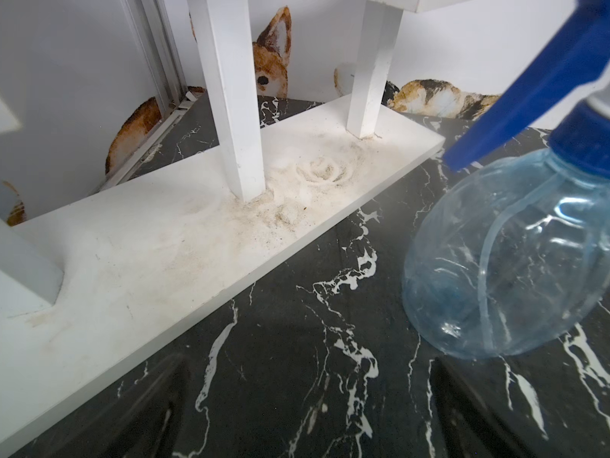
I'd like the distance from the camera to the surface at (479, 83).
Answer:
36.2 cm
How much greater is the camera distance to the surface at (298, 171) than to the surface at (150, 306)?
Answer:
8.9 cm
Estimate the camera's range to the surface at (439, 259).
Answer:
13.4 cm
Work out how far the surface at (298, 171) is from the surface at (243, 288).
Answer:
12.2 cm
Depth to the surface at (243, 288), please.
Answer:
19.1 cm
